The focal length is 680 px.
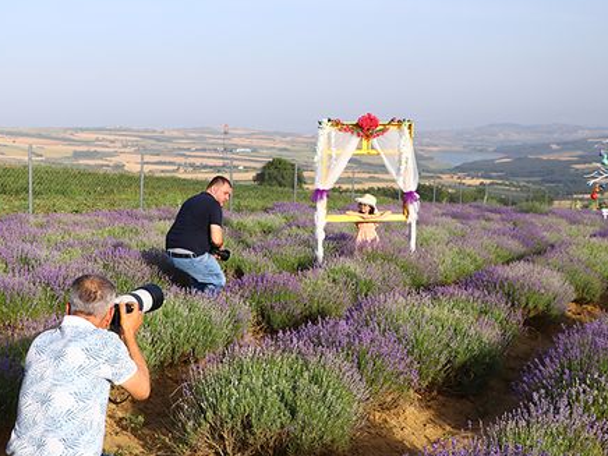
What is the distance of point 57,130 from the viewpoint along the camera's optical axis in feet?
230

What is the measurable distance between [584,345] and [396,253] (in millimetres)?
4178

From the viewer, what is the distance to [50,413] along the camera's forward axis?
2.30 meters

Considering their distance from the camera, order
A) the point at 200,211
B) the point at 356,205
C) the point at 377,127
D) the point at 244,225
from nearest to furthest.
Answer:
the point at 200,211, the point at 377,127, the point at 244,225, the point at 356,205

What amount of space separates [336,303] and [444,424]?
1.94 meters

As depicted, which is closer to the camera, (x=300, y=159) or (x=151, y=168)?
(x=151, y=168)

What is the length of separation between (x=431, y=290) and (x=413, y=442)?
3035mm

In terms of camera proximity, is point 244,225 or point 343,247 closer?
point 343,247

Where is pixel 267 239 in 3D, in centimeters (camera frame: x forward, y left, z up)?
(1002, 55, -16)

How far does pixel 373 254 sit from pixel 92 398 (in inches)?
248

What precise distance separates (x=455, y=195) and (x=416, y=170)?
2673 cm

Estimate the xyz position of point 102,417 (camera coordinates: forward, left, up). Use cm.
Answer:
(244, 73, -69)

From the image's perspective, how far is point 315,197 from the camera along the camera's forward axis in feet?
27.5

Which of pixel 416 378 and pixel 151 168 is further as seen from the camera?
pixel 151 168

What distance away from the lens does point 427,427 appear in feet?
14.3

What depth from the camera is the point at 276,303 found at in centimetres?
596

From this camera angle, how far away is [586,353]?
4414mm

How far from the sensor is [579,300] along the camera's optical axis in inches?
350

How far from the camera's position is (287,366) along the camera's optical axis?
3872 mm

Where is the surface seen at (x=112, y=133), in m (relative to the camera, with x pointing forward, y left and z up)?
(77.60, 22.16, 10.98)

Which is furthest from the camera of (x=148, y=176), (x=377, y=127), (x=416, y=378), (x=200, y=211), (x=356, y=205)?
(x=148, y=176)

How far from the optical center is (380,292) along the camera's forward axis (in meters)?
6.80

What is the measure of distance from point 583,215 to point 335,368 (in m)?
18.2
